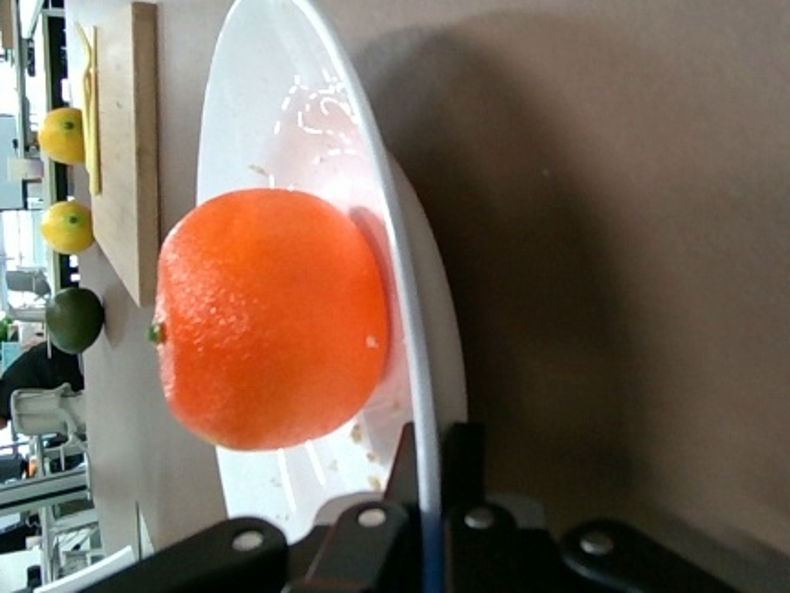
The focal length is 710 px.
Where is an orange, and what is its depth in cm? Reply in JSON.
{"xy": [267, 334], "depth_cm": 17.0}
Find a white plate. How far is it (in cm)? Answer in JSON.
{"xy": [289, 123], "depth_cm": 22.9}
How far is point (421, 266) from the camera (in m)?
0.14
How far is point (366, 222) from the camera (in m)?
0.20
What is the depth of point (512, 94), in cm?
17.0
